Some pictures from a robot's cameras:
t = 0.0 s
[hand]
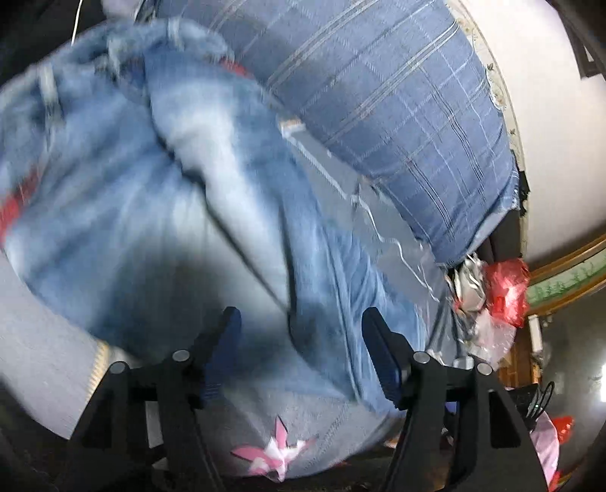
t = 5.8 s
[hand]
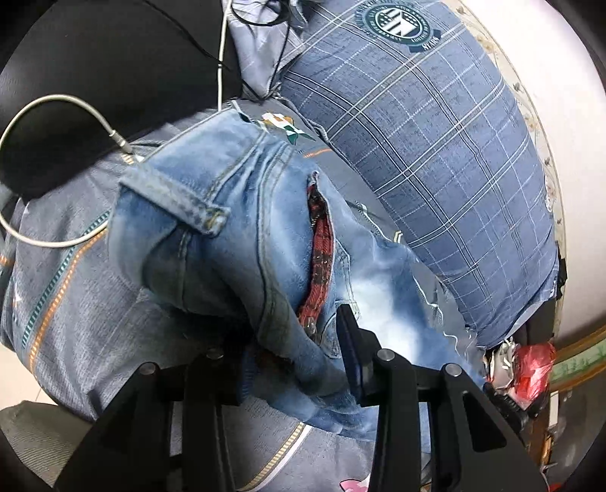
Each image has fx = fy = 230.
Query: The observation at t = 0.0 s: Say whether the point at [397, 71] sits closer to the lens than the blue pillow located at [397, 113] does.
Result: yes
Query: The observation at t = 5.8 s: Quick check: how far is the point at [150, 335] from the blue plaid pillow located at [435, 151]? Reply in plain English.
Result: As the crow flies, the point at [150, 335] to the blue plaid pillow located at [435, 151] is 49.2 cm.
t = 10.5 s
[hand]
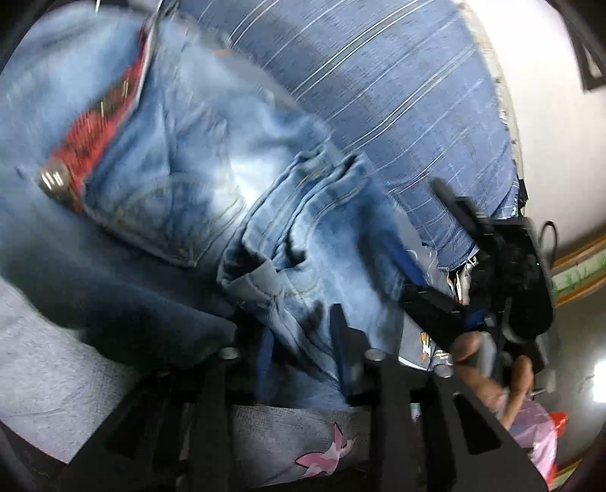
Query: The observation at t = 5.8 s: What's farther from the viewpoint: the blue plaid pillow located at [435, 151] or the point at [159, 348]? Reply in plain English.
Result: As for the blue plaid pillow located at [435, 151] and the point at [159, 348], the farther away is the blue plaid pillow located at [435, 151].
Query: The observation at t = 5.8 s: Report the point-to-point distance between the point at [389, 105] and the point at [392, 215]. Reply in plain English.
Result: distance from the point at [389, 105] to the point at [392, 215] is roughly 21.7 cm
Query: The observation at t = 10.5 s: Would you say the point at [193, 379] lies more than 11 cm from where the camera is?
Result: no
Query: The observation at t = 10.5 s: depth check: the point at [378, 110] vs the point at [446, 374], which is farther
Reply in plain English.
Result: Of the point at [378, 110] and the point at [446, 374], the more remote from the camera is the point at [378, 110].
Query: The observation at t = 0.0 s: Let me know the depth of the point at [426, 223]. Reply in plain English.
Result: From where the picture was taken, the point at [426, 223] is about 49.9 cm away.
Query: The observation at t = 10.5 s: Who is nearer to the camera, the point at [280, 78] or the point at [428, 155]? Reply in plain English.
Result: Between the point at [428, 155] and the point at [280, 78], the nearer to the camera turns out to be the point at [280, 78].
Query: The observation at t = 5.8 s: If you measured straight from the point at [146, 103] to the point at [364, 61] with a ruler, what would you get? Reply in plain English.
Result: The Euclidean distance from the point at [146, 103] to the point at [364, 61] measures 35.0 cm.
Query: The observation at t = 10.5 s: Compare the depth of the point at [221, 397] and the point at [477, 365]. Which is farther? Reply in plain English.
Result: Comparing how far the point at [221, 397] and the point at [477, 365] are from the camera, the farther is the point at [477, 365].
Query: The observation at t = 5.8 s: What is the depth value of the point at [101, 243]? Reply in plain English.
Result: The camera is separated from the point at [101, 243] by 12.8 cm.
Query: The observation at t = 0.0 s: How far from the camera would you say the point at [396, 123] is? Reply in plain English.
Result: Looking through the camera, the point at [396, 123] is about 33.8 cm away.
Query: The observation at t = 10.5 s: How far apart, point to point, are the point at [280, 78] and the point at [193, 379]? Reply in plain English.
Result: The point at [280, 78] and the point at [193, 379] are 41.4 cm apart.
